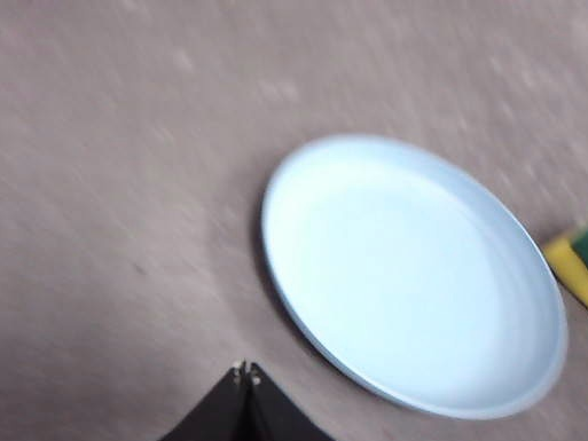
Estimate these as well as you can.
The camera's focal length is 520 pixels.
Suppose the right side of the image were blacked out. Would the part of the plate near (406, 272) be hidden?
A) no
B) yes
=> B
If you had to nudge the sponge into the gripper's reach, which direction, left or right, in the camera frame would you nudge it?
A) right
B) left
=> B
Which side border of the image, left or right, has more space between it and the sponge?
A) left
B) right
=> A
Suppose the image is cut in two down the middle and only the left piece is saved. Is the part of the plate near (406, 272) in the saved piece?
A) yes
B) no
=> B
